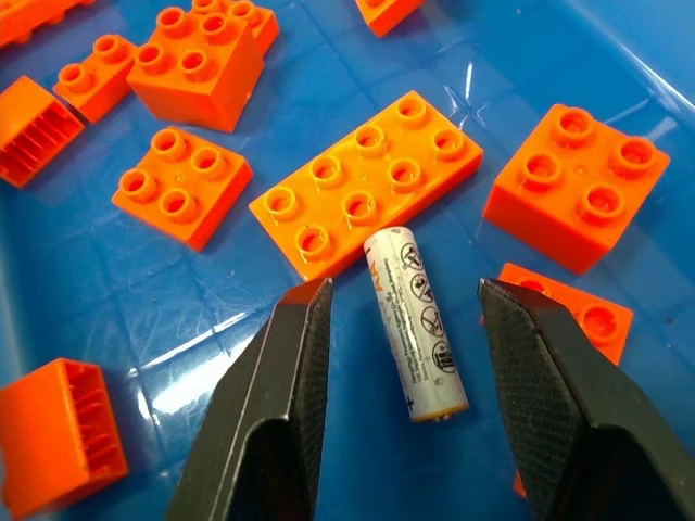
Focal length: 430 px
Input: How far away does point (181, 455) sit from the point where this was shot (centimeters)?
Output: 11.1
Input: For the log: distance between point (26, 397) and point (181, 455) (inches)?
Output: 1.6
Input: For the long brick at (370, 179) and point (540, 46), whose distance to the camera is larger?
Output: point (540, 46)
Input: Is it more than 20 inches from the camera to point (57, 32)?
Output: No
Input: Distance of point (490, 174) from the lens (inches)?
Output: 5.1
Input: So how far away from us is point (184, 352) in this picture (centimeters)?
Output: 12.2
